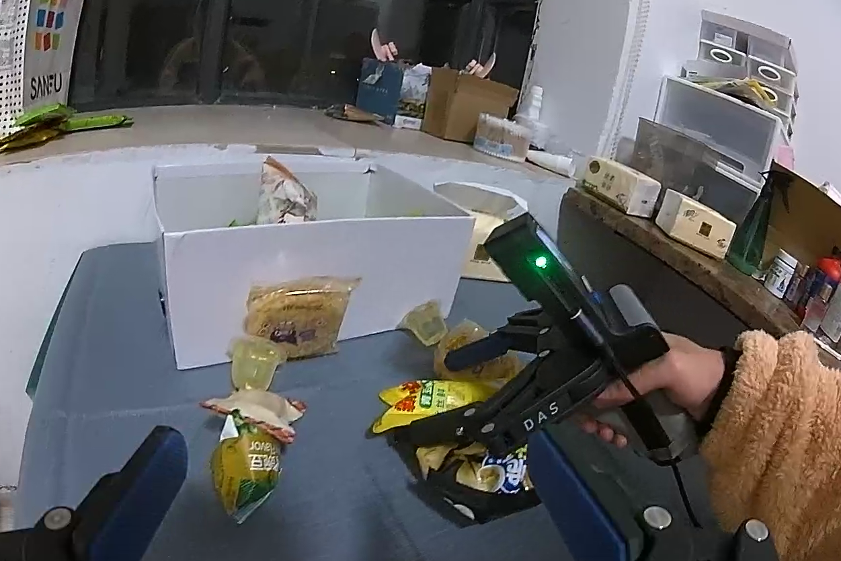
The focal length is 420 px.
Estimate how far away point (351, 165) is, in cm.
51.8
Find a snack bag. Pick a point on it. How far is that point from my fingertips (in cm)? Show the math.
Where the fingertips would meet: pixel (359, 417), depth ≈ 13.1 cm
Snack bag: pixel (287, 194), depth ≈ 38.1 cm
Forward = object depth - fingertip depth = 38.1 - 13.1 = 25.0 cm
Right of the fingertips ≈ -6.9 cm
Down from the fingertips ≈ -14.5 cm
Total distance = sqrt(forward^2 + right^2 + down^2) = sqrt(25.0^2 + (-6.9)^2 + (-14.5)^2) = 29.7 cm
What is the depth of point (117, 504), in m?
0.07
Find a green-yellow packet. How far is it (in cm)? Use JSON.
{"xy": [243, 470], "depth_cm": 20.9}
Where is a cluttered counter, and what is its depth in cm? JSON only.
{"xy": [704, 275], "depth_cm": 48.9}
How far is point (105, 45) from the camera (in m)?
0.72
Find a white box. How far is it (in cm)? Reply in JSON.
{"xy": [314, 267], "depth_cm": 32.5}
